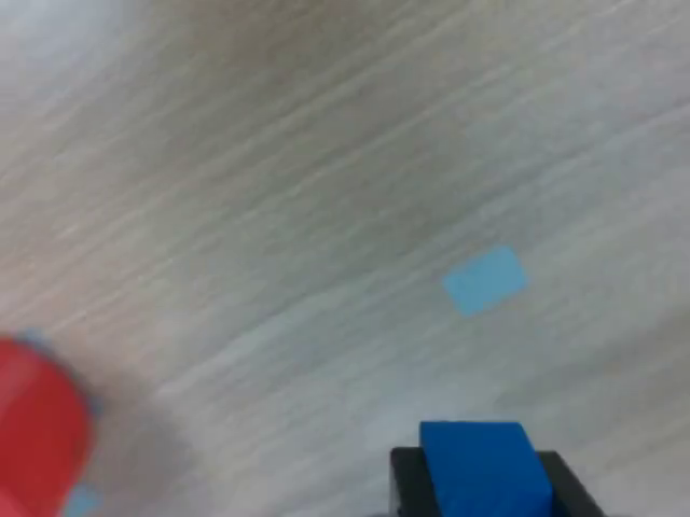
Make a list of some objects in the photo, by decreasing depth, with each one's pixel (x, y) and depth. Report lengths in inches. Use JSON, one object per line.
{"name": "blue tape piece", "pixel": [35, 338], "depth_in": 9.8}
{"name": "blue tape piece", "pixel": [479, 285], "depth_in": 9.4}
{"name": "red cup", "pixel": [46, 423], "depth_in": 9.1}

